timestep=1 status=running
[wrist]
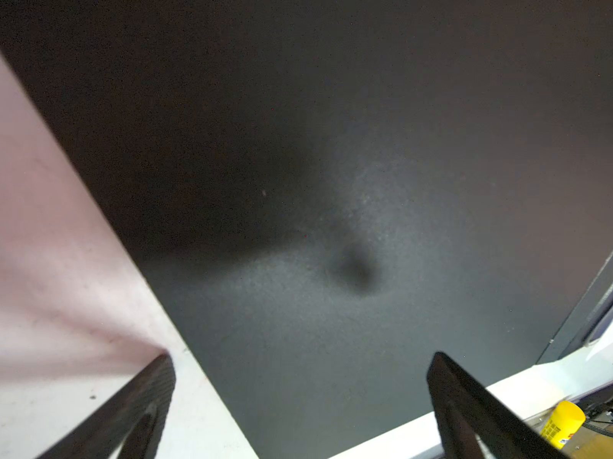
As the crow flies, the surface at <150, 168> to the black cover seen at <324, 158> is 0.04 metres.
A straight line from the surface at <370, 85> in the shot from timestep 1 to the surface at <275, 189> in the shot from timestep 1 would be 0.04 metres long.
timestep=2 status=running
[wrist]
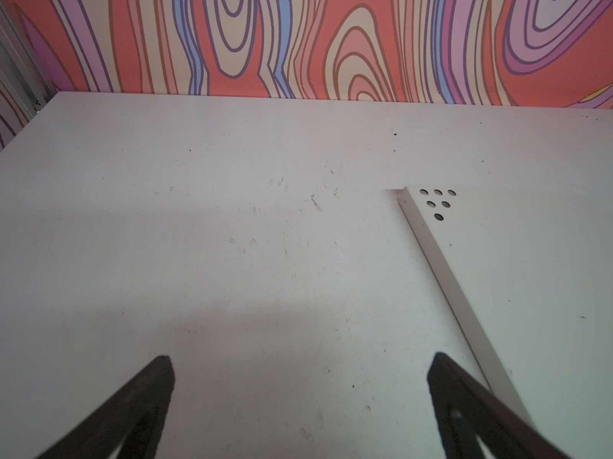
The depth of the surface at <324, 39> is 0.37 metres.
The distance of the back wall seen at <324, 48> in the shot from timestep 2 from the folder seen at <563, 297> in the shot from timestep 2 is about 0.39 metres.
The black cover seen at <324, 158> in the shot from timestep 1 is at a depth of 0.07 metres.
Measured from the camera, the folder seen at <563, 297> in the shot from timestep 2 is 0.20 metres away.
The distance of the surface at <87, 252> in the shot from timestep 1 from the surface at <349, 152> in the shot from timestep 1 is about 0.07 metres.
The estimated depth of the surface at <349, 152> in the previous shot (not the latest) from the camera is 0.07 metres.
